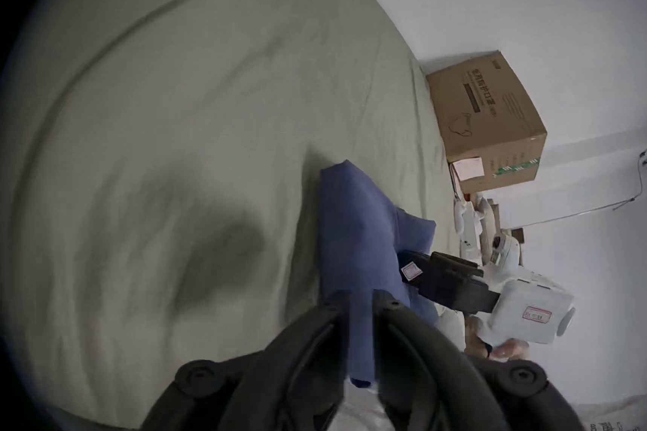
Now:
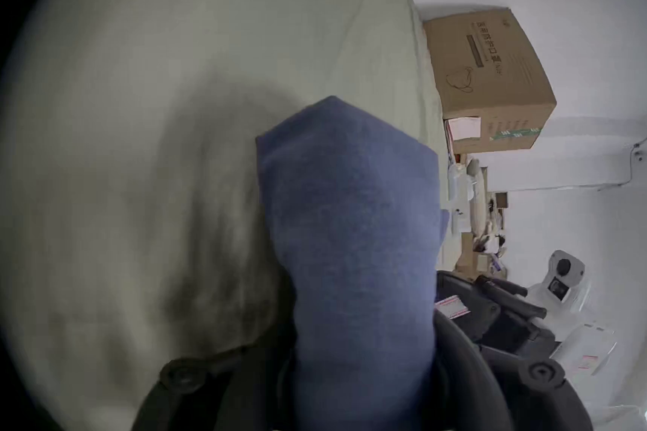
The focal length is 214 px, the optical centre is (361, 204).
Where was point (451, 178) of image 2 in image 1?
[457, 214]
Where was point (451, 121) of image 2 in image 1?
[455, 163]
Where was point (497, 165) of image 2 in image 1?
[507, 201]
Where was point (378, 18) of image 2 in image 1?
[384, 93]
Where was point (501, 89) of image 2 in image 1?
[496, 129]
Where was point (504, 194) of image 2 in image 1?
[519, 230]
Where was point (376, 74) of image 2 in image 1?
[384, 136]
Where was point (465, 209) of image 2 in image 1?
[473, 241]
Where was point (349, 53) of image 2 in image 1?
[367, 126]
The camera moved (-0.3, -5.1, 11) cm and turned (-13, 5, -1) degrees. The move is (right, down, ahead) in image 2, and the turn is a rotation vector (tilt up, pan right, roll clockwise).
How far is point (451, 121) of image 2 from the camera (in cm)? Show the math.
In image 1: (455, 163)
Lens distortion: too large to triangulate
Depth by eye: about 79.1 cm
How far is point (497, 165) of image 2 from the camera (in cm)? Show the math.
In image 1: (507, 201)
Lens distortion: too large to triangulate
Depth by eye: about 257.8 cm
